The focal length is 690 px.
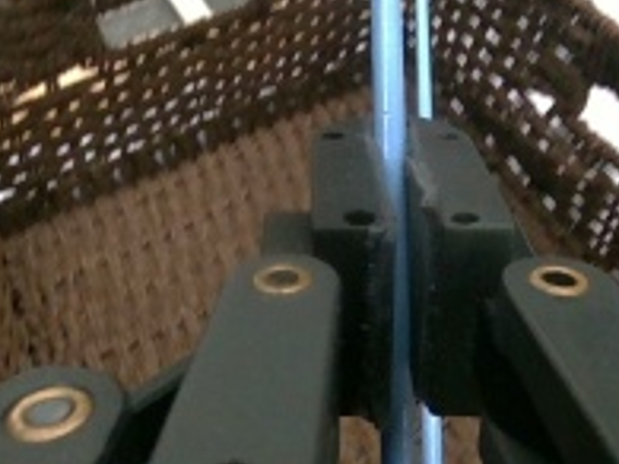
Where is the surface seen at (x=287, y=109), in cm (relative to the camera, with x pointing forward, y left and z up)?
(40.0, 1.2, 7.1)

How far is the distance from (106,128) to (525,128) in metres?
0.21

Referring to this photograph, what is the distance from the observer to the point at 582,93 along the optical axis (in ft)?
0.94

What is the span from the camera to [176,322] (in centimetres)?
31.4

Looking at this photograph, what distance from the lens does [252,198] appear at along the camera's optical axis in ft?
1.18

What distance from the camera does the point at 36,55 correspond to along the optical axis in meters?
0.32

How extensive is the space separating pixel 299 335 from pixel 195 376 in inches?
0.45

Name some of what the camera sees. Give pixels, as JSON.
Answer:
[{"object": "thin blue wire", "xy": [385, 49]}]

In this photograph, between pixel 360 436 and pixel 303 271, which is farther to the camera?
pixel 360 436

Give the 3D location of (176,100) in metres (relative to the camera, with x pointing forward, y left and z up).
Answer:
(0.375, 0.071, 0.071)

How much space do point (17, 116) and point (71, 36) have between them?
47mm

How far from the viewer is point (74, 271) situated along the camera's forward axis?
33.6 centimetres

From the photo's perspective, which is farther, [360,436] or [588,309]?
[360,436]

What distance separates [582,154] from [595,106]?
0.364 ft

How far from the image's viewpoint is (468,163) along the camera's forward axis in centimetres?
10.1

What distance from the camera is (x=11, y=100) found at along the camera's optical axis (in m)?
0.32

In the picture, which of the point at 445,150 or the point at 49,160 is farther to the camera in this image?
the point at 49,160

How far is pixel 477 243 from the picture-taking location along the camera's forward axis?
0.08 m
